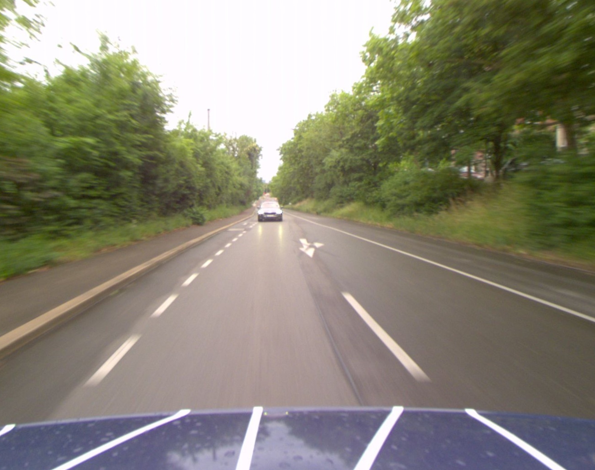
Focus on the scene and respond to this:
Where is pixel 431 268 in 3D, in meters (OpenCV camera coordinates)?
(3.04, 0.74, 10.02)

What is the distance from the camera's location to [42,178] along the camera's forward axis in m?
9.13

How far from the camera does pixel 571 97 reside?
11.9 meters

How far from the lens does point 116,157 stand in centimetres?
1279

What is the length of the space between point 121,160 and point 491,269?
1063cm

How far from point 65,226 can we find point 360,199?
95.2ft

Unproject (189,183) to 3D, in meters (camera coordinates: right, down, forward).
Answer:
(-5.95, -2.81, 21.84)

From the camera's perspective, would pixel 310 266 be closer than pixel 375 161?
Yes

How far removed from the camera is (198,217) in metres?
22.7

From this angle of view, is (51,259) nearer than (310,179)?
Yes

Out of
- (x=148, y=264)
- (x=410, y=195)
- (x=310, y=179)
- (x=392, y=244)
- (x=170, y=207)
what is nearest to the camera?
(x=148, y=264)

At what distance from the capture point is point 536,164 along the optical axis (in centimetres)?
1140

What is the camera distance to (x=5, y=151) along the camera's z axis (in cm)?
903

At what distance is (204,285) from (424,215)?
15.3 meters

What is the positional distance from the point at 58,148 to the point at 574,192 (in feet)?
41.3

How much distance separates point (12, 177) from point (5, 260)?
261cm

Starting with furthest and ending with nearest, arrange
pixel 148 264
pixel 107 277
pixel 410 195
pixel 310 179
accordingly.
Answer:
pixel 310 179
pixel 410 195
pixel 148 264
pixel 107 277

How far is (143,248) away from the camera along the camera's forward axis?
12559mm

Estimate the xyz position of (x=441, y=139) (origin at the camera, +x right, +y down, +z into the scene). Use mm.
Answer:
(5659, -3874, 16891)

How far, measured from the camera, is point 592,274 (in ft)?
31.7

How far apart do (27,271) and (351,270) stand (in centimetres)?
657

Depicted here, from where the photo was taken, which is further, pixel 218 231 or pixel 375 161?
pixel 375 161

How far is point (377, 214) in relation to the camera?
95.4 feet
